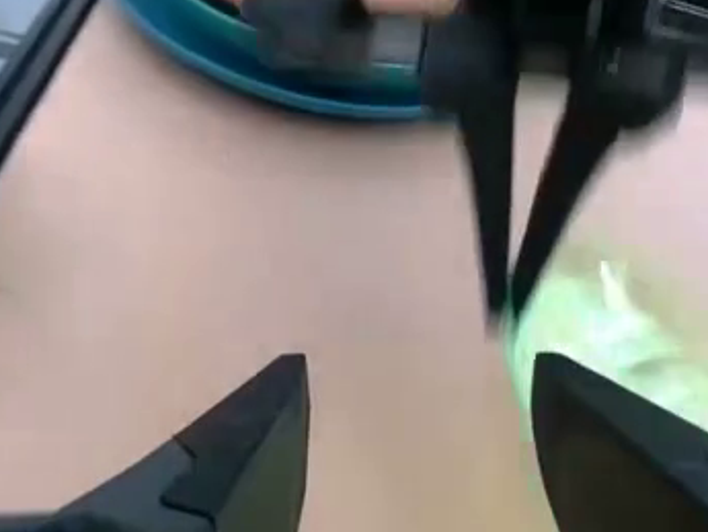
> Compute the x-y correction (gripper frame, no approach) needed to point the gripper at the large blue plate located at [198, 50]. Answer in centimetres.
To line the gripper up with the large blue plate located at [198, 50] in its own frame, it should move 9.4 cm to the left and 4.9 cm up.
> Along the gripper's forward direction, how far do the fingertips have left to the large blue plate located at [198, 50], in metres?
The large blue plate located at [198, 50] is 0.276 m ahead.
